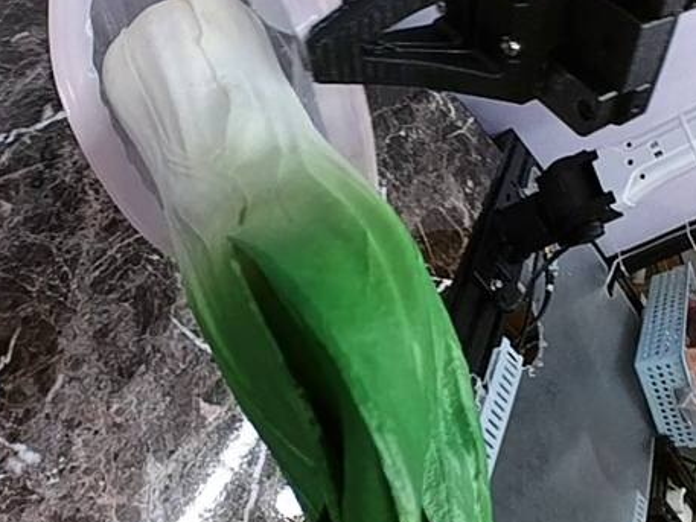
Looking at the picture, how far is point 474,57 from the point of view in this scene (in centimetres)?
15.6

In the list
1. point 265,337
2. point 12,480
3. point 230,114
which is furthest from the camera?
point 12,480

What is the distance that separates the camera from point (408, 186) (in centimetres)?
51.6

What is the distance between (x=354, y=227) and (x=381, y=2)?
0.233 feet

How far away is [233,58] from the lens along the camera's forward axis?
0.132m

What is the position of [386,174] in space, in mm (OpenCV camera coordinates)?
(37, -84, 501)

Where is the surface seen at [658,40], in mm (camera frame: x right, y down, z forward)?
(92, -64, 126)

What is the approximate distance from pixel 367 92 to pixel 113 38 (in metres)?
0.417

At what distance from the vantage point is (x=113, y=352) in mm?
281

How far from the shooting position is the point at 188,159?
0.122 m

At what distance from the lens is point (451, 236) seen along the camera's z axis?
533 mm

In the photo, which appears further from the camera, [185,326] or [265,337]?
[185,326]

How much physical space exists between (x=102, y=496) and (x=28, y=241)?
15.1 cm

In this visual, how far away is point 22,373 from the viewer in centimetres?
24.2

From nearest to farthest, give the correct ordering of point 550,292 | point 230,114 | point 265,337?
point 265,337, point 230,114, point 550,292

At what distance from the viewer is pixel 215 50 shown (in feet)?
0.434

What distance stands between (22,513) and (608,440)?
0.654m

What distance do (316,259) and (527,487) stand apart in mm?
484

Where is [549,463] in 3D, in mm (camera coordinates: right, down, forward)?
(214, 220, 506)

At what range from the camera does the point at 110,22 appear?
0.135 metres

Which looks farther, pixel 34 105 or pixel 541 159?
pixel 541 159

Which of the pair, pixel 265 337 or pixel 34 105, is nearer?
pixel 265 337

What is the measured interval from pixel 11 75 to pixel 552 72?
0.327m
